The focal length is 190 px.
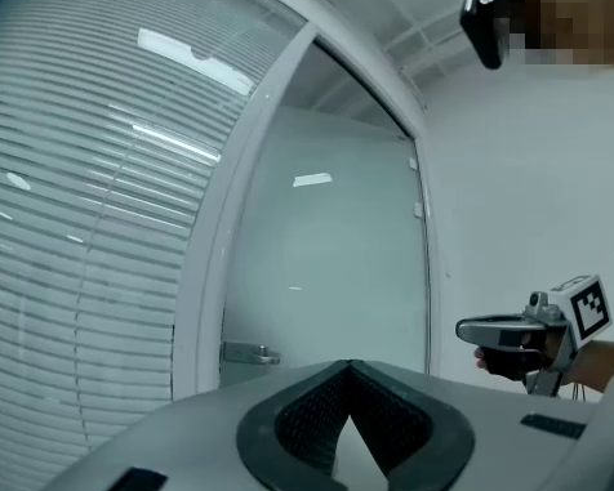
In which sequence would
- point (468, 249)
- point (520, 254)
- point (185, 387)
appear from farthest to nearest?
point (468, 249)
point (520, 254)
point (185, 387)

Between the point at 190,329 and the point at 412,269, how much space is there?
97.2cm

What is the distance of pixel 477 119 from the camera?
1.068 meters

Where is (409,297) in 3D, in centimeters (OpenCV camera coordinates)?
(50.5, 25.2, 85.5)

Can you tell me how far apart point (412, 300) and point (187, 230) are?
957mm

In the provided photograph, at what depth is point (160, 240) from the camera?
30.2 centimetres

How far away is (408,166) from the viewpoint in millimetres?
1145

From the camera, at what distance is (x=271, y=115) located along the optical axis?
1.554 feet

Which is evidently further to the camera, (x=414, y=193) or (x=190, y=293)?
(x=414, y=193)

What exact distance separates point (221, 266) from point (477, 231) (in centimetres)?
132.1

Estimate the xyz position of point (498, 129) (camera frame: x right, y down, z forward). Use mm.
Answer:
(1333, -916, 916)

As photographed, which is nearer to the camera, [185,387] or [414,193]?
[185,387]

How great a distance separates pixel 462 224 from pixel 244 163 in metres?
1.262

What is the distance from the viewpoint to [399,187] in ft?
3.327

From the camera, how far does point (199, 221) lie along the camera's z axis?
0.344 metres

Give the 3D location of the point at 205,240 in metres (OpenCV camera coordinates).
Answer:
(-0.184, -0.012, 0.345)

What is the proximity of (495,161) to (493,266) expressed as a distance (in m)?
0.741

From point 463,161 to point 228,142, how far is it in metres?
1.518

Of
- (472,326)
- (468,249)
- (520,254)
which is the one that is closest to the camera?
(472,326)

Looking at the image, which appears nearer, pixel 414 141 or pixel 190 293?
pixel 190 293

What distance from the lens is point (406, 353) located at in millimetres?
762

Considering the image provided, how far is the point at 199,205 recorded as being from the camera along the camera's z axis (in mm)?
351

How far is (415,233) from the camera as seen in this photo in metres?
0.999
